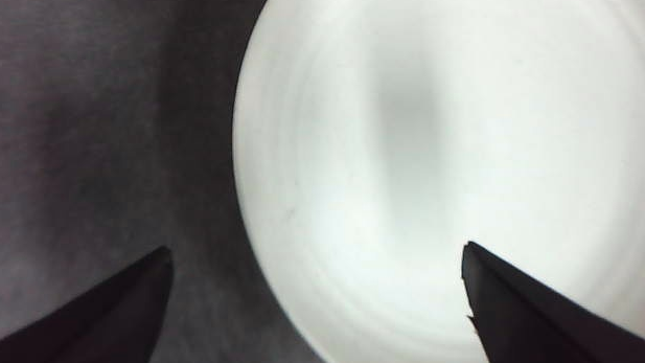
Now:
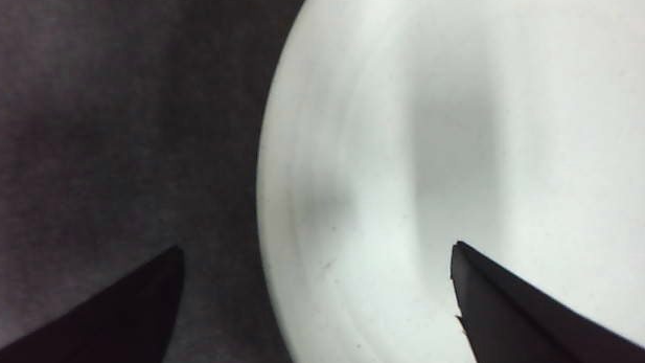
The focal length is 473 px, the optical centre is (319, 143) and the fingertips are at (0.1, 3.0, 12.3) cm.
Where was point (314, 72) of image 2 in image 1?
[276, 58]
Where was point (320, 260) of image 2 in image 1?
[285, 207]
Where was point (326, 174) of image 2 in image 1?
[289, 139]
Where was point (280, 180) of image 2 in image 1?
[251, 141]
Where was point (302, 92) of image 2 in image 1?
[267, 73]
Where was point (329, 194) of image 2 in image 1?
[292, 155]
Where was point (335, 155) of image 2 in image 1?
[295, 124]
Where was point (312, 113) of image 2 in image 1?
[275, 90]
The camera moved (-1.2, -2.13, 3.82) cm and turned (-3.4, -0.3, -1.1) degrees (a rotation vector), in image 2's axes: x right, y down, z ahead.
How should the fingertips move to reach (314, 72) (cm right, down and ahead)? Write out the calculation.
In image 1: (276, 58)
Lens distortion: small
With the camera's turn undone = (276, 58) rotated by (3.4, 0.3, 1.1) degrees = (280, 28)
Disparity in y = 28 - 72 = -44 px
Pixels from centre = 28 - 143 = -115 px
Depth = (focal length · move down - pixels from centre · move ahead) / disparity = (473 · (-2.13) - (-115) · 3.82) / (-44) = (-1007.49 - (-439.3)) / (-44) = -568.19 / (-44) = 12.9 cm
Right of the camera = (x - centre x) · depth / focal length = (314 - 319) · 12.9 / 473 = -0.1 cm
Down from the camera = (y - centre y) · depth / focal length = (72 - 143) · 12.9 / 473 = -1.9 cm
From the fingertips = (right, down, depth) - fingertips = (-0.1, -1.9, 12.9) - (0.1, 3.0, 12.3) = (-0.2, -4.9, 0.6) cm
If I closed now, would that point be between the fingertips? no
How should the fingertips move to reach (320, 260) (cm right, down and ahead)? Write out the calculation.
In image 1: (285, 207)
Lens distortion: small
With the camera's turn undone = (285, 207) rotated by (3.4, 0.3, 1.1) degrees = (287, 178)
Disparity in y = 178 - 260 = -82 px
Pixels from centre = 178 - 143 = 35 px
Depth = (focal length · move down - pixels from centre · move ahead) / disparity = (473 · (-2.13) - 35 · 3.82) / (-82) = (-1007.49 - 133.7) / (-82) = -1141.19 / (-82) = 13.9 cm
Right of the camera = (x - centre x) · depth / focal length = (320 - 319) · 13.9 / 473 = 0.0 cm
Down from the camera = (y - centre y) · depth / focal length = (260 - 143) · 13.9 / 473 = 3.4 cm
From the fingertips = (right, down, depth) - fingertips = (0.0, 3.4, 13.9) - (0.1, 3.0, 12.3) = (-0.1, 0.4, 1.6) cm
If I closed now, would that point be between the fingertips? maybe
